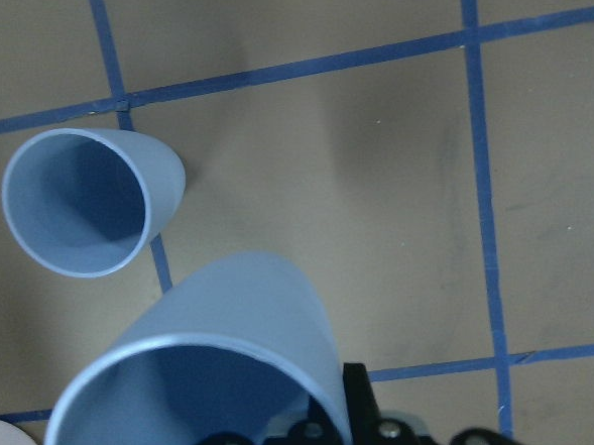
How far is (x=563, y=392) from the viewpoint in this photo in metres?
0.355

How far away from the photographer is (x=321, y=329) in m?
0.172

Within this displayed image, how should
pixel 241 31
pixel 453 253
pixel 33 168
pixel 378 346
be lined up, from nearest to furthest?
1. pixel 33 168
2. pixel 241 31
3. pixel 453 253
4. pixel 378 346

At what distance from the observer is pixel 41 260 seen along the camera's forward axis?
25.1 centimetres

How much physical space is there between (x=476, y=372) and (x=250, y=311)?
0.275 meters

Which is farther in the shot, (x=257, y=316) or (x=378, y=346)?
(x=378, y=346)

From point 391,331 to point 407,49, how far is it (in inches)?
7.97

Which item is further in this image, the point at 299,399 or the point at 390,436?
the point at 299,399

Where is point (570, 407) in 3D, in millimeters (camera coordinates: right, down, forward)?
(213, 144, 357)

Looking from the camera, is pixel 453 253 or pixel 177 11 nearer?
pixel 177 11

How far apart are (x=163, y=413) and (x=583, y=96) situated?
1.018 ft

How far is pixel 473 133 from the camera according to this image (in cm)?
31.3

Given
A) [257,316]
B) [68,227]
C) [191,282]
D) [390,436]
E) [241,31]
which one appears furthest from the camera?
[241,31]

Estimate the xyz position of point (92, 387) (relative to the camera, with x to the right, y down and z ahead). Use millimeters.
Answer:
(-62, 50, 143)

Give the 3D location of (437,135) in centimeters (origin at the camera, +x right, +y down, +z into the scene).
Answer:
(9.6, -5.9, 31.6)

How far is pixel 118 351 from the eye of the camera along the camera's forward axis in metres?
0.125

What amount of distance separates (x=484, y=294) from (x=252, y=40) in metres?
0.243

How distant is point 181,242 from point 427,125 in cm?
19.6

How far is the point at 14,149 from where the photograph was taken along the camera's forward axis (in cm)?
34.4

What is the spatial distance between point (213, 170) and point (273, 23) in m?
0.107

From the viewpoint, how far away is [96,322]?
373 mm

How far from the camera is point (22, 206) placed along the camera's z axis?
9.96 inches

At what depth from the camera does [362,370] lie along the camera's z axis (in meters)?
0.151
